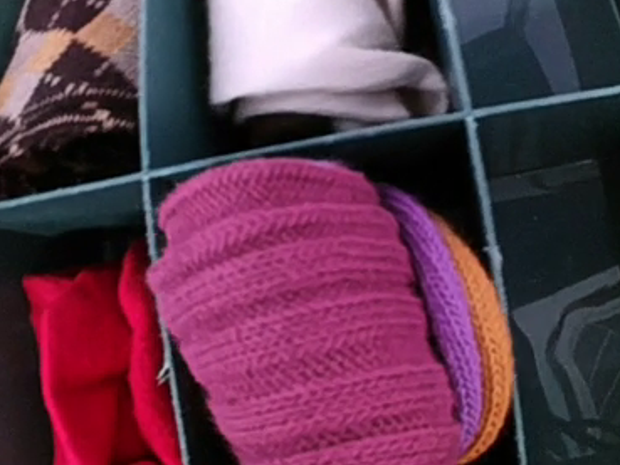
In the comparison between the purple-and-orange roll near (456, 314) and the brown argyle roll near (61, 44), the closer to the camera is the purple-and-orange roll.
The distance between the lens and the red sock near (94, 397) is 11.4 cm.
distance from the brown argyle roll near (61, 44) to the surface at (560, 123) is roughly 11.7 cm
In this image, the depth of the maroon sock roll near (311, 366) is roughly 6.8 cm.
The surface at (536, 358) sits 14.7 cm from the camera.
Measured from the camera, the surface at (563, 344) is 14.5 cm away.
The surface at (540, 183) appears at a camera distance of 15.0 cm.
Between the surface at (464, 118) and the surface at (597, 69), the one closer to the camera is the surface at (464, 118).
